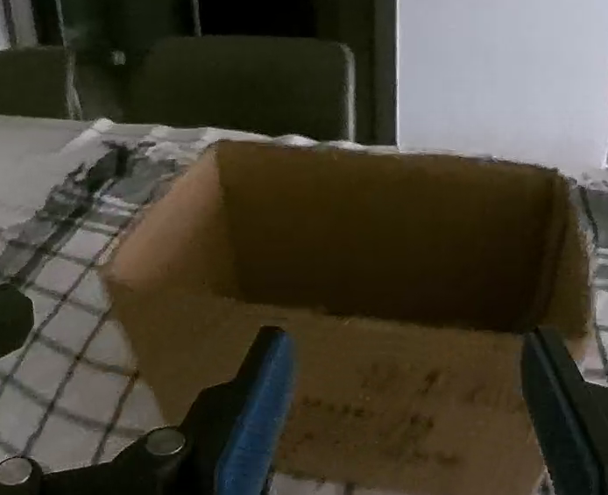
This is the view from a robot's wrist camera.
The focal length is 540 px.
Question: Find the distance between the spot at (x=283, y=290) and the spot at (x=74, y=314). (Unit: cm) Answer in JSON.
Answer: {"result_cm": 20.0}

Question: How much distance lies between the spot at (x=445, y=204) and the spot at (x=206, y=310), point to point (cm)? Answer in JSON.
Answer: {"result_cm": 16.7}

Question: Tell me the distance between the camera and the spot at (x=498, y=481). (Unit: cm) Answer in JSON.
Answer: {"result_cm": 25.8}

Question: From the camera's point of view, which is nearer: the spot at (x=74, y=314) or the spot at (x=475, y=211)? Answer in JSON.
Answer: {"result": "spot at (x=475, y=211)"}

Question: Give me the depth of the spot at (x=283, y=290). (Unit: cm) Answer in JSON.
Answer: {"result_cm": 41.6}

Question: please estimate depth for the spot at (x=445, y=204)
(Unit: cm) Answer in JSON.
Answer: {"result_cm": 32.5}

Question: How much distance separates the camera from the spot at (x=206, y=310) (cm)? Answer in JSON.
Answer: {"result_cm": 23.5}

